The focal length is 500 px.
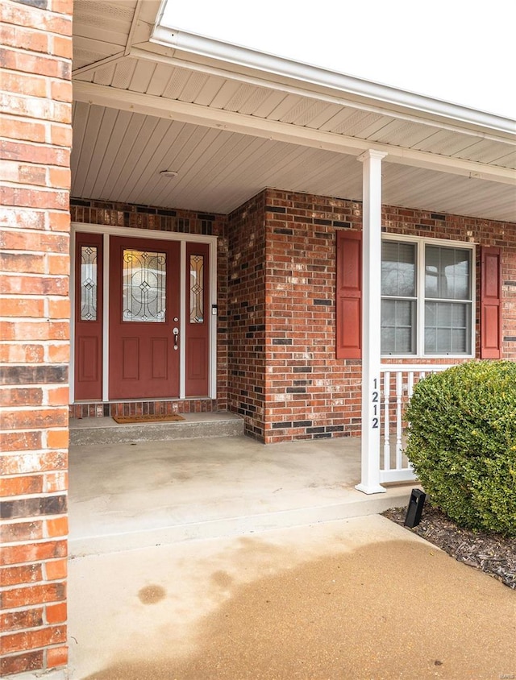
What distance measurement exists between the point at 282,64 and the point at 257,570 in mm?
2696

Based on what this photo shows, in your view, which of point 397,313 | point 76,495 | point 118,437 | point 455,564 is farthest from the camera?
point 397,313

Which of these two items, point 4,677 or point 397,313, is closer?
point 4,677

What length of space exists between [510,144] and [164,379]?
4110 mm

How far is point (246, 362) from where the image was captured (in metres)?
5.56

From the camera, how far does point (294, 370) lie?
527 centimetres

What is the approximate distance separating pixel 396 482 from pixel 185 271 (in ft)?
11.2

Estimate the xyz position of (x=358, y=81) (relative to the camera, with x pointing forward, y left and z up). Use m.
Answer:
(2.97, -0.60, 1.53)

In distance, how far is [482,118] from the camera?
3.38 m

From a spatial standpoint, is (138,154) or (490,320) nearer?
(138,154)

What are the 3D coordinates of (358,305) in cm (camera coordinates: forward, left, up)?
(562, -113, 38)

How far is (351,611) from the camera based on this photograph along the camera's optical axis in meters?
2.16

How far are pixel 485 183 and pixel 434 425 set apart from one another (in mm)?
3032

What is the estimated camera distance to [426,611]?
7.12 feet

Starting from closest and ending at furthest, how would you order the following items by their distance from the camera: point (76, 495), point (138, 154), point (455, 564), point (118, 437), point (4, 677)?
point (4, 677)
point (455, 564)
point (76, 495)
point (138, 154)
point (118, 437)

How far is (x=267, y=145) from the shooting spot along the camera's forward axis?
403cm

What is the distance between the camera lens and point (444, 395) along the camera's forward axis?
303 centimetres

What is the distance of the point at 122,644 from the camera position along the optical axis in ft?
6.24

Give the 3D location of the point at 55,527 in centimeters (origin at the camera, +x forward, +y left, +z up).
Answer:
(156, 63, -58)

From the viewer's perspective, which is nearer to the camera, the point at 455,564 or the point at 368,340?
the point at 455,564

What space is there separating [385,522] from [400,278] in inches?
135

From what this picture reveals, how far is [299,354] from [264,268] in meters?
0.98

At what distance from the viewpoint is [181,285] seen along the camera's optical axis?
5863mm
